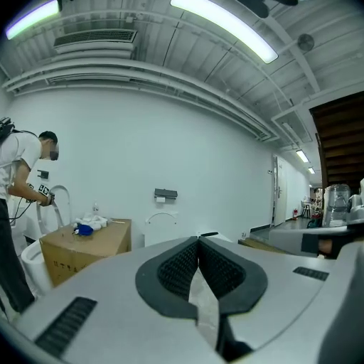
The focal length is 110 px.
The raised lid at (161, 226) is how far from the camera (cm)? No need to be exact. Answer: Somewhere near 109 cm.
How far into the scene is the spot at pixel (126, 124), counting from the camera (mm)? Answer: Maybe 1294 mm.
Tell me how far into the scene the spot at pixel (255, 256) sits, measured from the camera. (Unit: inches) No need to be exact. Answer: It's 2 in away.
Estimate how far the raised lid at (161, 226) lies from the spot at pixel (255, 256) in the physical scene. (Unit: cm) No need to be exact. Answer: ~115 cm
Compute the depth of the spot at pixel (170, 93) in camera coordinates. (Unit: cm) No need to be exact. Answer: The depth is 146 cm.
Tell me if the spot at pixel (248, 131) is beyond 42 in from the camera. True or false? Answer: true
